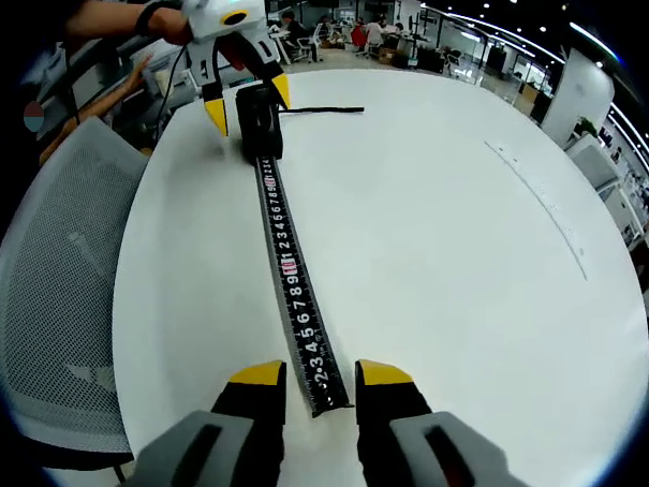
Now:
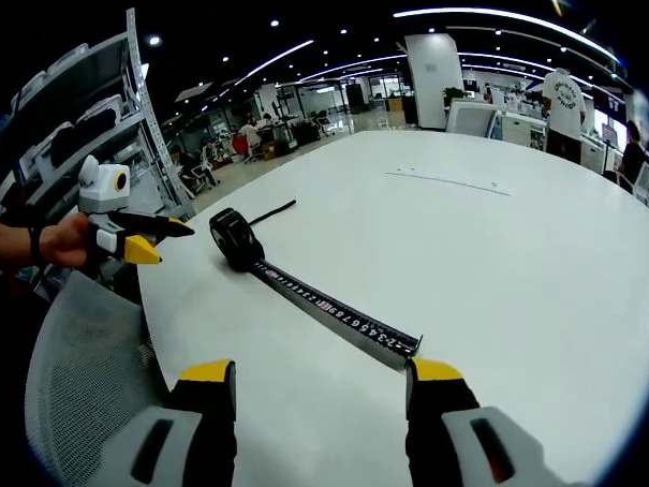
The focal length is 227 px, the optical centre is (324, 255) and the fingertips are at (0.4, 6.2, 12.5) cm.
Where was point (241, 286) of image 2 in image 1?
[236, 180]
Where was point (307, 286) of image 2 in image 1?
[291, 225]
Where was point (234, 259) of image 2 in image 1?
[247, 143]
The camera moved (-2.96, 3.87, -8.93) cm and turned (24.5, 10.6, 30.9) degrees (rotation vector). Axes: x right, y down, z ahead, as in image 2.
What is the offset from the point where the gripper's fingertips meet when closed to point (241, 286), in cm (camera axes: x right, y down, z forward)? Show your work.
Match in image 1: (236, 180)
Lens distortion: too large to triangulate
Depth by eye: about 30.2 cm
Right of the camera: about -11.6 cm
Down from the camera: about 4.5 cm
Offset = (right, down, depth) - fingertips = (-11.6, 4.5, 30.2) - (0.4, 6.2, 12.5) = (-12.0, -1.7, 17.7) cm
Between the fingers? no
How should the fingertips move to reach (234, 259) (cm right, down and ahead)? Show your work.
Match in image 1: (247, 143)
Lens distortion: too large to triangulate
Depth by eye: about 32.9 cm
Right of the camera: about -13.8 cm
Down from the camera: about 0.6 cm
Offset = (right, down, depth) - fingertips = (-13.8, 0.6, 32.9) - (0.4, 6.2, 12.5) = (-14.2, -5.6, 20.4) cm
Between the fingers? no
